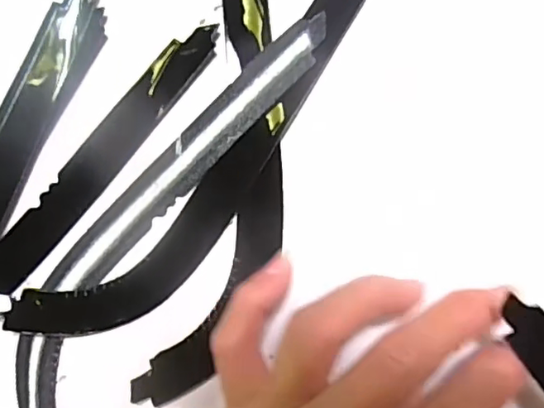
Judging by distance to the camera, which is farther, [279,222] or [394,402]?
[279,222]

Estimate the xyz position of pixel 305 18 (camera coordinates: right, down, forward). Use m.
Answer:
(0.012, -0.070, 0.220)

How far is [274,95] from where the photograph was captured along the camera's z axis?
215 millimetres

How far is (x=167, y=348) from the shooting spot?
0.223m

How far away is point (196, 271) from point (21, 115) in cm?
9.5

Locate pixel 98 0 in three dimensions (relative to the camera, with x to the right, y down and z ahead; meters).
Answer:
(-0.069, -0.081, 0.225)

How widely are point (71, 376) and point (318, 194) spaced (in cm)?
12.4

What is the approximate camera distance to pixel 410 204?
0.231 meters

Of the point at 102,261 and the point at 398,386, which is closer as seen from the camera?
the point at 398,386

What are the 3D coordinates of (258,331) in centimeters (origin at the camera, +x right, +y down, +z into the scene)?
(-0.5, 4.5, 20.1)

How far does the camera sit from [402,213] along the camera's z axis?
9.07 inches

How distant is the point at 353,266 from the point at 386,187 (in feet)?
0.111

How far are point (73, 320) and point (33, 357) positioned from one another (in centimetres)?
2.3

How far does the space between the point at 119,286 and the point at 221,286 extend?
42mm

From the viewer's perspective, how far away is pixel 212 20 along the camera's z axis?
22.3 cm

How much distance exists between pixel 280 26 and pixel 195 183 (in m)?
0.068

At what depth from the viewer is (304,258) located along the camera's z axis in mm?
221

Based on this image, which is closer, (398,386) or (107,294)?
(398,386)

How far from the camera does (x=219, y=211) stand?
8.67 inches

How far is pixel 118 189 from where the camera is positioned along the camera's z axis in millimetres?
227

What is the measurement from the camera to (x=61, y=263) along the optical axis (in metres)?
0.229
